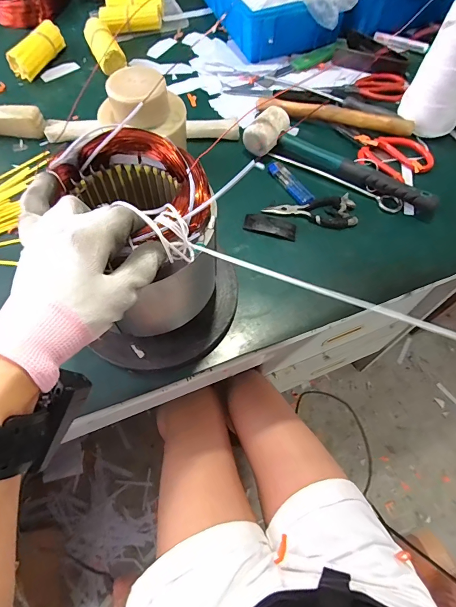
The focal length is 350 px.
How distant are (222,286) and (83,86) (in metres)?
0.47

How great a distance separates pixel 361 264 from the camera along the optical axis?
0.46 metres

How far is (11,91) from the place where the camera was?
0.61 meters

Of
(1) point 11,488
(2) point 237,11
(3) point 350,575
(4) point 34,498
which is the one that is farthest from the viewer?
(4) point 34,498

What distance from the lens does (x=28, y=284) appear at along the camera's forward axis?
22.3 cm

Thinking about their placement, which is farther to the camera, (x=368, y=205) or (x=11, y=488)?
(x=368, y=205)

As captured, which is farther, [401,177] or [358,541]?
[401,177]

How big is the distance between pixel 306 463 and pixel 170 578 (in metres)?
0.24

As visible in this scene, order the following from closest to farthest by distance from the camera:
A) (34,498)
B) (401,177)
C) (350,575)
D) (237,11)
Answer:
(350,575) < (401,177) < (237,11) < (34,498)

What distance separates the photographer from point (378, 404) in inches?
43.00

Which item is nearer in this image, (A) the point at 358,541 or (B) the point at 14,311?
(B) the point at 14,311

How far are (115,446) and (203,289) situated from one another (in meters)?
0.80

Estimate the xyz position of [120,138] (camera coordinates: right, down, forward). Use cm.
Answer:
(-9.3, -14.3, 30.5)

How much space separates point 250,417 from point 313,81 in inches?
23.11

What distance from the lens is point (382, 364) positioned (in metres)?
1.15

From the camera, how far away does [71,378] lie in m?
0.27

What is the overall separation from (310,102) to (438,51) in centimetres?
18.2

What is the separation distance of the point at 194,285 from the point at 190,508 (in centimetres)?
33.3

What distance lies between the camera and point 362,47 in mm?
641

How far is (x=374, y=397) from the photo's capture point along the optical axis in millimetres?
1103

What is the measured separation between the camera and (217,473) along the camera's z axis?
1.735ft

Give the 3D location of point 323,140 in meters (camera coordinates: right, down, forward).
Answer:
(0.153, -0.260, 0.563)

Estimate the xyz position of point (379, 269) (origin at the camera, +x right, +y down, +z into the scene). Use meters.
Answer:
(0.193, -0.043, 0.451)
